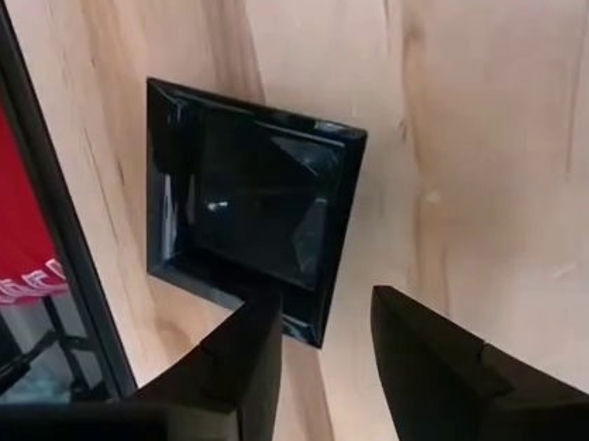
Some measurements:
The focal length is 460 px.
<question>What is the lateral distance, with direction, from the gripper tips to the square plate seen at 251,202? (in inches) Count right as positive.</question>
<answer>-0.8</answer>
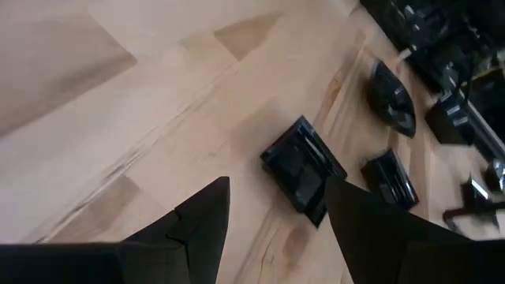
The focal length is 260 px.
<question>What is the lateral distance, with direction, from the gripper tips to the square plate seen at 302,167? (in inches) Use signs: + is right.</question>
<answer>+0.9</answer>
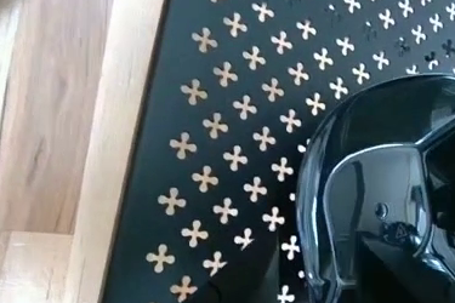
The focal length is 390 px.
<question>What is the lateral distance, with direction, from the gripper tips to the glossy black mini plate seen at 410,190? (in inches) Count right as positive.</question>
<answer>+1.2</answer>
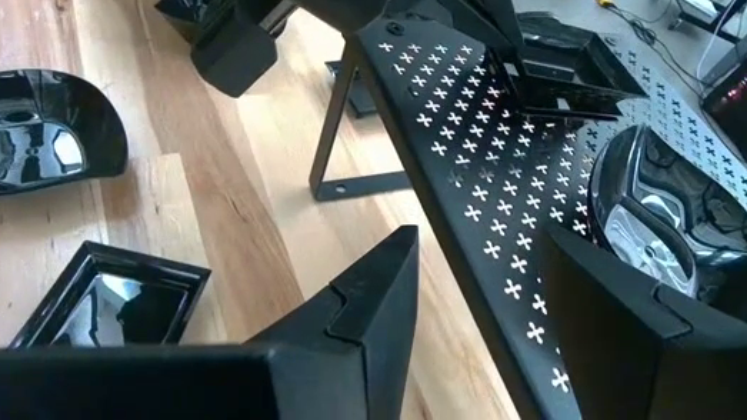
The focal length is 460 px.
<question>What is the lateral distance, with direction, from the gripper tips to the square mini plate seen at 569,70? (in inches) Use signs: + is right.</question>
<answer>+2.2</answer>
